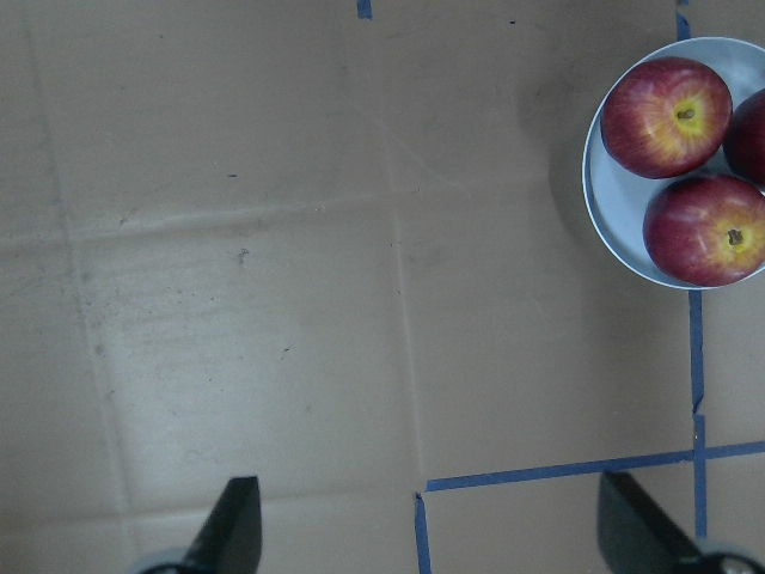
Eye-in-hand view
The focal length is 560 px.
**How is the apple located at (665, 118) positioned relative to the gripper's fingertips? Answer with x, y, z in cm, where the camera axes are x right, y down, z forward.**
(16.6, -16.6, 19.1)

